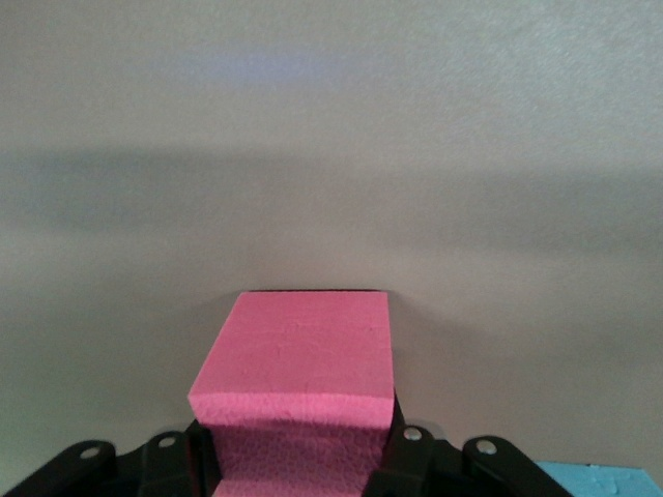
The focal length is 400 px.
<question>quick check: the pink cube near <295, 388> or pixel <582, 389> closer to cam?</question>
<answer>pink cube near <295, 388></answer>
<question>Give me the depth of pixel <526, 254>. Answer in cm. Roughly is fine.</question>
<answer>16</answer>
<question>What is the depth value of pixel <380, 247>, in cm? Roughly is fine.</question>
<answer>16</answer>
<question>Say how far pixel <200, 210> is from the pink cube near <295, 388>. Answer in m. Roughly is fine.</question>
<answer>0.08</answer>
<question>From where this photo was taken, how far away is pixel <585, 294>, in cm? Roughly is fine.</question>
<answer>16</answer>
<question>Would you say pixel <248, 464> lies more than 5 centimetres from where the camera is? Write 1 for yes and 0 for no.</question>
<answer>1</answer>
